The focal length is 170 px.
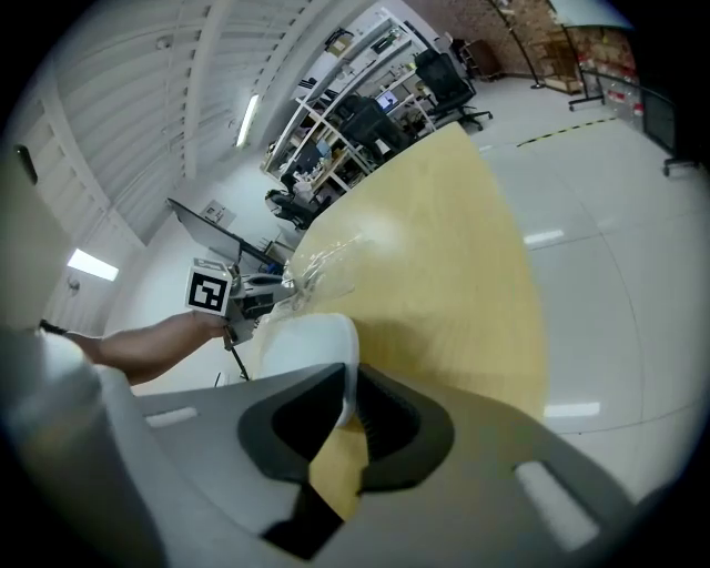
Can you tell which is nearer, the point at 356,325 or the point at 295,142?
the point at 356,325

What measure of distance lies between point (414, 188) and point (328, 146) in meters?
2.64

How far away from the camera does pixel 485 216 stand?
11.7 centimetres

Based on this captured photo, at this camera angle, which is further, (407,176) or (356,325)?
(407,176)

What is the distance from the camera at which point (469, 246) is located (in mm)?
118

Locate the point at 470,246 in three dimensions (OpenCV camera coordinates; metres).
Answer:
(0.093, -0.026, 0.117)

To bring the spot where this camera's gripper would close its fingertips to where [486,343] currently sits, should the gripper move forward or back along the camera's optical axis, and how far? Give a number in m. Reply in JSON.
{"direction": "back", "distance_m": 0.028}

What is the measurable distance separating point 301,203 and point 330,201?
474 millimetres

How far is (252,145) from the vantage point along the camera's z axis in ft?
9.86

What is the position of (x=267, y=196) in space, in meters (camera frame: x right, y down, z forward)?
(-1.174, -1.132, 2.003)

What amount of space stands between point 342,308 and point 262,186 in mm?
4047

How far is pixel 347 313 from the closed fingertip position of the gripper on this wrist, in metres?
0.09

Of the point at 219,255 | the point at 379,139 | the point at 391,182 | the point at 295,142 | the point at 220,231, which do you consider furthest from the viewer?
the point at 295,142

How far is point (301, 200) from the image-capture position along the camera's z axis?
7.222 feet

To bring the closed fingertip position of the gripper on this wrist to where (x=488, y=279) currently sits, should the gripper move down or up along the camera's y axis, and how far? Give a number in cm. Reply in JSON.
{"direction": "up", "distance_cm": 5.4}

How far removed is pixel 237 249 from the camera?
1.32 meters

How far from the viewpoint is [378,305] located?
0.16 m

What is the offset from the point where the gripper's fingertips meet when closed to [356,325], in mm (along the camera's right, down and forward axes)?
(10, -6, 63)

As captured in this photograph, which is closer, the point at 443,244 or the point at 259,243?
the point at 443,244

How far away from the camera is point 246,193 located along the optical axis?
9.325 feet

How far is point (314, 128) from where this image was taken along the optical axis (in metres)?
2.24

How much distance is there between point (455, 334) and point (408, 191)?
0.22 m

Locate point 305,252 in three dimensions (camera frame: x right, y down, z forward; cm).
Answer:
(-14.8, -8.4, 49.8)

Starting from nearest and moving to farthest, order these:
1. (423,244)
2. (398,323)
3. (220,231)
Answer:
(398,323), (423,244), (220,231)

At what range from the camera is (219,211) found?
96.67 inches

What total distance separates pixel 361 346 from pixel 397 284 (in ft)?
0.22
